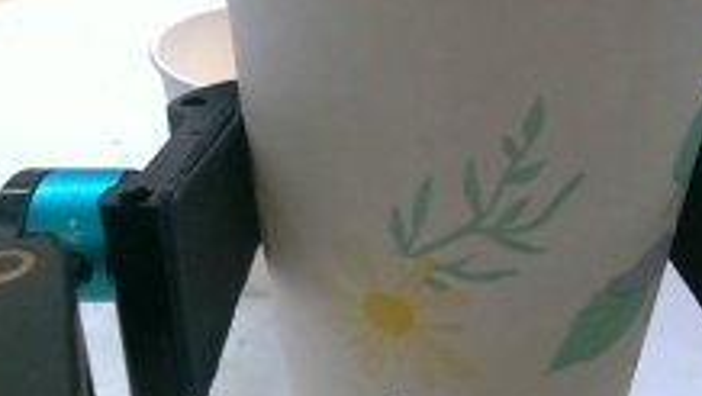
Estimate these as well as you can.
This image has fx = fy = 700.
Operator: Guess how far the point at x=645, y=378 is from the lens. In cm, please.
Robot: Estimated at 22 cm.
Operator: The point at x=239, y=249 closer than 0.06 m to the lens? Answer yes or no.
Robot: No
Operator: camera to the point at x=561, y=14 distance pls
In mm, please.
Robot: Maybe 61 mm.
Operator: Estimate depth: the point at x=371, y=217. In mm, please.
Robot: 77 mm.
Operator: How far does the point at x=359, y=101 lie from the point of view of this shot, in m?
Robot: Maybe 0.07 m.
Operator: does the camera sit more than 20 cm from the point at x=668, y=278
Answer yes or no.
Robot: Yes
